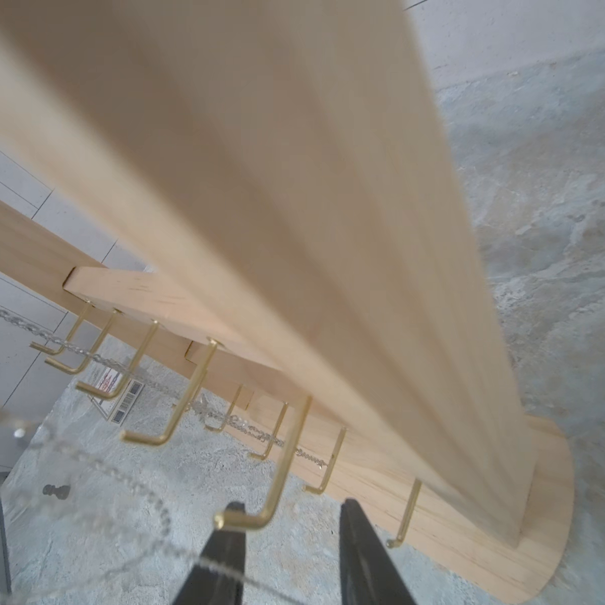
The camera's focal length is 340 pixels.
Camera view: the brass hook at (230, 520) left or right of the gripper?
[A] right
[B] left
B
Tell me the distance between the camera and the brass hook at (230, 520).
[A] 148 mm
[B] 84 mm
B
